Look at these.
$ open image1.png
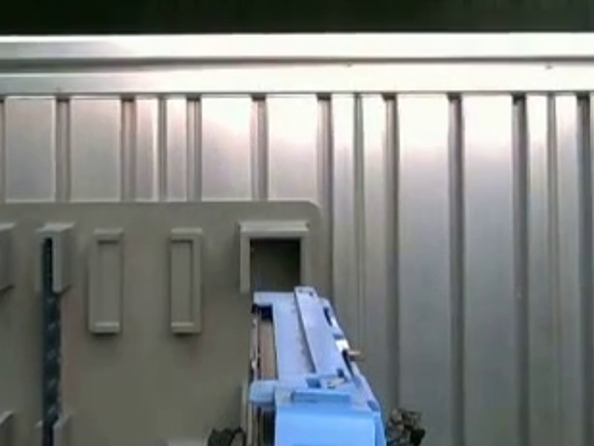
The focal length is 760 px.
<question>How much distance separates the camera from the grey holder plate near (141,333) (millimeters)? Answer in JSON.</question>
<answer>{"estimate_mm": 452}</answer>
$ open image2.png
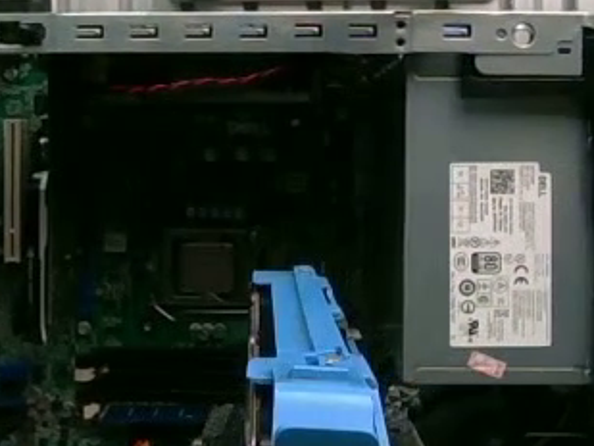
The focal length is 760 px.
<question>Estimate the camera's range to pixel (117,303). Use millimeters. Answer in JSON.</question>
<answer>{"estimate_mm": 467}</answer>
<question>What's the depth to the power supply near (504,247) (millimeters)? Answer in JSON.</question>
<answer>{"estimate_mm": 325}</answer>
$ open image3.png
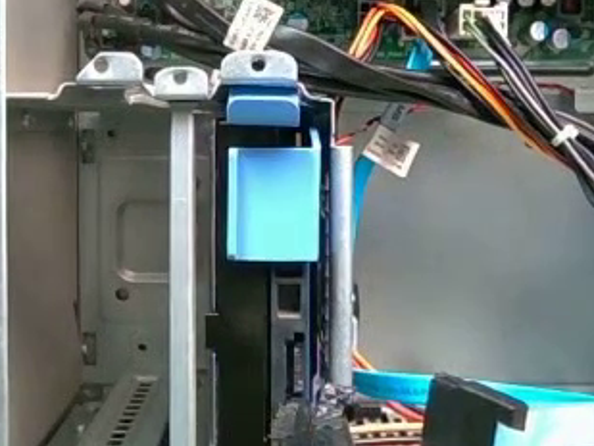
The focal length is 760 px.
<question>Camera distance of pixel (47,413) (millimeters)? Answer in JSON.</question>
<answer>{"estimate_mm": 270}</answer>
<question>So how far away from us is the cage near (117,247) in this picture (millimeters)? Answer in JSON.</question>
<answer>{"estimate_mm": 330}</answer>
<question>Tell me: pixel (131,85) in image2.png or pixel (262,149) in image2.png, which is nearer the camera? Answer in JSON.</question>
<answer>{"estimate": "pixel (131,85) in image2.png"}</answer>
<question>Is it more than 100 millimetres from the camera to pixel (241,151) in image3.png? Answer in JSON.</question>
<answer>{"estimate": true}</answer>
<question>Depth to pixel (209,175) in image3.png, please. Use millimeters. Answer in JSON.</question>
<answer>{"estimate_mm": 181}</answer>
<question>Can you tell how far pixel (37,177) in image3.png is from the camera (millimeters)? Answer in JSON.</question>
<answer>{"estimate_mm": 266}</answer>
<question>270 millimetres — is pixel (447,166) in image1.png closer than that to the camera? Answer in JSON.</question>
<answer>{"estimate": false}</answer>
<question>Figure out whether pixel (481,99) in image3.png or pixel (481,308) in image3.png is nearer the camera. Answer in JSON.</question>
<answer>{"estimate": "pixel (481,99) in image3.png"}</answer>
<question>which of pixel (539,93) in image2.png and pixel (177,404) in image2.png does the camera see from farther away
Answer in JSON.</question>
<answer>{"estimate": "pixel (177,404) in image2.png"}</answer>
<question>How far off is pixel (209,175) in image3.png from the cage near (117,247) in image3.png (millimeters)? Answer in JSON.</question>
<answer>{"estimate_mm": 161}</answer>
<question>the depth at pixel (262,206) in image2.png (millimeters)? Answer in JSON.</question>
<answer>{"estimate_mm": 461}</answer>
